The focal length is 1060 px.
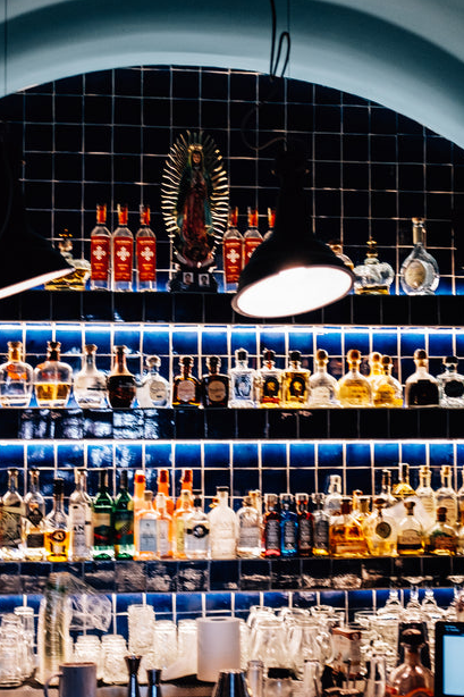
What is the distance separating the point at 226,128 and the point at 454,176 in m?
1.18

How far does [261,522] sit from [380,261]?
144cm

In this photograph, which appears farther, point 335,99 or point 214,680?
point 335,99

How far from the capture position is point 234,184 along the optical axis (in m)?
5.24

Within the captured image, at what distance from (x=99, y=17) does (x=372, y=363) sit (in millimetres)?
1990

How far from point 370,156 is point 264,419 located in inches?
58.9

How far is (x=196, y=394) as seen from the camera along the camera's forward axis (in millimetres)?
4849

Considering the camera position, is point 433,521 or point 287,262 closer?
point 287,262

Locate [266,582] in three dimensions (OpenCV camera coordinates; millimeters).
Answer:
(152, 1047, 4714)

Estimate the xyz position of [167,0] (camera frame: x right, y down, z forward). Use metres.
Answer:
(-0.26, -1.42, 4.43)

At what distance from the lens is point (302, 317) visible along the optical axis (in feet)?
15.9

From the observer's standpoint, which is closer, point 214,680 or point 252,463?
point 214,680

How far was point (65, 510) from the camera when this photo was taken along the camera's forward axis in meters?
4.88

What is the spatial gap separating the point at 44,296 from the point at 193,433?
89 cm

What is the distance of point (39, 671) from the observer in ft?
11.0

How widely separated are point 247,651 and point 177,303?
1836 mm

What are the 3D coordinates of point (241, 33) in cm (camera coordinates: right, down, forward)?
(4, -138, 473)

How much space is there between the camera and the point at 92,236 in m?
4.98

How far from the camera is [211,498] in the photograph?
5.09 m

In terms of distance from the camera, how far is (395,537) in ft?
15.9

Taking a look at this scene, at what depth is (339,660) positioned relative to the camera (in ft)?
10.4
